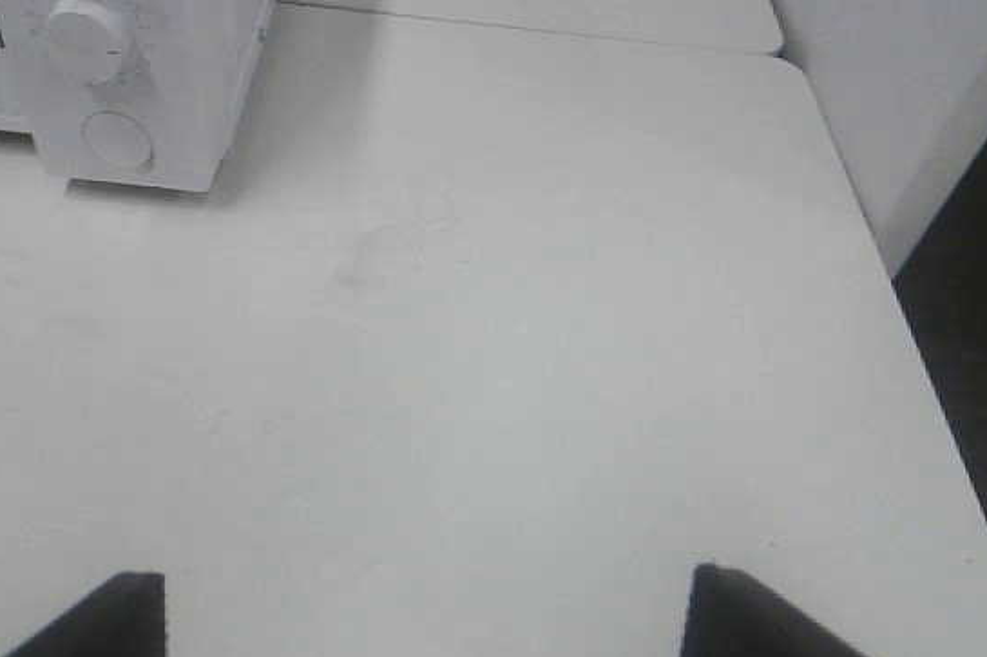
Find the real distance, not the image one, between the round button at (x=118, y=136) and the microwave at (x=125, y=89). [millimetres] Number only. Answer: 30
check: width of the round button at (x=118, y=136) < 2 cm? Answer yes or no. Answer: No.
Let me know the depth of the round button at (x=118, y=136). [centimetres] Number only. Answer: 48.0
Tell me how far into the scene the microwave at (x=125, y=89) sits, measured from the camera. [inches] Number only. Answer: 18.1
